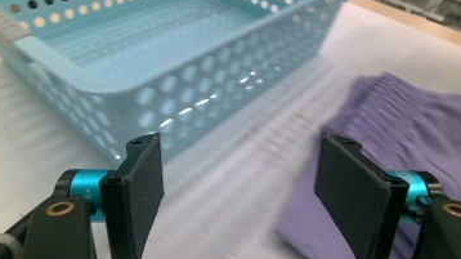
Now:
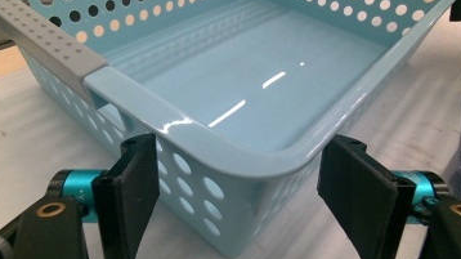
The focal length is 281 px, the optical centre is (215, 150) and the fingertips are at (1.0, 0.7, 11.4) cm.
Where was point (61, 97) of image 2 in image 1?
[17, 68]
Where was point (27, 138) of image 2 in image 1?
out of view
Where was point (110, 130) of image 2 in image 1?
[49, 90]
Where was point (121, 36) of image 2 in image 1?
[61, 28]
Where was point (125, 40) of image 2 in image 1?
[65, 31]
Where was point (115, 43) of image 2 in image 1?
[55, 33]
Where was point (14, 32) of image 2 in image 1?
out of view
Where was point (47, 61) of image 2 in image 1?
out of view
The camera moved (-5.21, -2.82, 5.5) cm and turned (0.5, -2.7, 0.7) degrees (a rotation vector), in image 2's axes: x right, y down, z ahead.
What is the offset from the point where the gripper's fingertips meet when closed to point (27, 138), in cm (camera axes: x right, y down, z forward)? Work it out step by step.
In image 1: out of view, so can't triangulate
Depth ≈ 17.4 cm
Right of the camera ≈ -11.8 cm
Down from the camera ≈ -0.8 cm
Offset = (right, down, depth) − fingertips = (-11.8, -0.8, 17.4) − (1.0, 0.7, 11.4) = (-12.8, -1.5, 6.0) cm
Would closing now pinch that exact spot? no
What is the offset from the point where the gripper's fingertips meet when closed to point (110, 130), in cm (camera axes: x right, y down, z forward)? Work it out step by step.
In image 1: (49, 90)
Lens distortion: small
With the camera's turn undone = (49, 90) rotated by (-0.5, 2.7, -0.7) degrees = (66, 96)
Parallax in x = 66 − 110 = -44 px
Pixels from centre = 66 − 215 = -149 px
Depth = (focal length × move right − pixels from centre × move ahead) / parallax = (281 × (-5.21) − (-149) × 5.5) / (-44) = (-1464.01 − (-819.5)) / (-44) = -644.51 / (-44) = 14.6 cm
Right of the camera = (x − centre x) × depth / focal length = (110 − 215) × 14.6 / 281 = -5.5 cm
Down from the camera = (y − centre y) × depth / focal length = (130 − 150) × 14.6 / 281 = -1.0 cm
Offset = (right, down, depth) − fingertips = (-5.5, -1.0, 14.6) − (1.0, 0.7, 11.4) = (-6.5, -1.7, 3.2) cm
Would closing now pinch that exact spot? no
